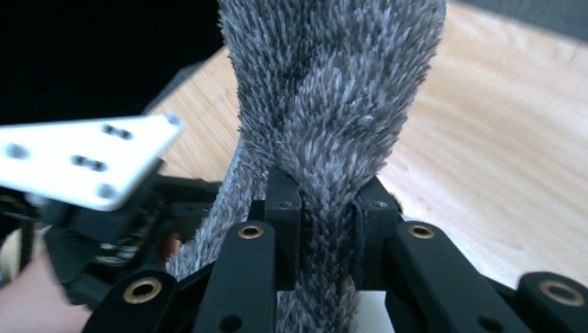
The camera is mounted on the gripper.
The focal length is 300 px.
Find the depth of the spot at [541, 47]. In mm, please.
~277 mm
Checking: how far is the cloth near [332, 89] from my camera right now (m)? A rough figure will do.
~0.08 m
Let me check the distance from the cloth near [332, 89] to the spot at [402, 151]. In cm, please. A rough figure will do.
~21 cm
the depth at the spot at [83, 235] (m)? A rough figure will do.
~0.15 m
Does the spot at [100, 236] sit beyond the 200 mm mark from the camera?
no
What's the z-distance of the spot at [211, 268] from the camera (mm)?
~70 mm
